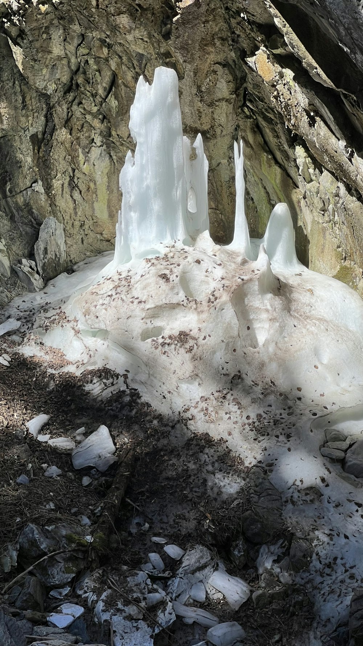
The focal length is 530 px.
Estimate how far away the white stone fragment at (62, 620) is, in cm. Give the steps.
Edges: (46, 616), (73, 621)
True span: about 14.6 cm
Span in the image = sqrt((73 - 46)^2 + (621 - 616)^2) = 27 px
Depth = focal length * true span / span in the image = 530 * 14.6 / 27 = 286.6 cm
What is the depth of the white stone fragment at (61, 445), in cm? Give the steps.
Edges: (47, 442), (75, 444)
True span: about 23.0 cm
Span in the image = sqrt((75 - 47)^2 + (444 - 442)^2) = 28 px
Depth = focal length * true span / span in the image = 530 * 23.0 / 28 = 435.4 cm
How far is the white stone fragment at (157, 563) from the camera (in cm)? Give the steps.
Edges: (150, 553), (161, 571)
True span: about 14.0 cm
Span in the image = sqrt((161 - 150)^2 + (571 - 553)^2) = 21 px
Depth = focal length * true span / span in the image = 530 * 14.0 / 21 = 353.3 cm
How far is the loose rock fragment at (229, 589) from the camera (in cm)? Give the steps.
Edges: (214, 571), (245, 601)
True span: about 26.9 cm
Span in the image = sqrt((245 - 214)^2 + (601 - 571)^2) = 43 px
Depth = focal length * true span / span in the image = 530 * 26.9 / 43 = 331.6 cm
